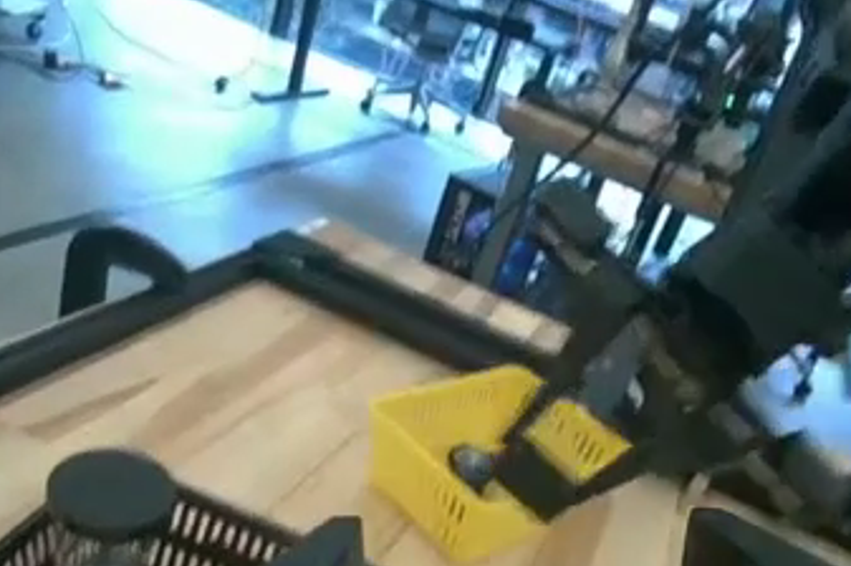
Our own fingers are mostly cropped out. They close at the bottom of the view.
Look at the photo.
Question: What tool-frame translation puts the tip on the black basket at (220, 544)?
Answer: Left 125 mm, down 142 mm, forward 248 mm

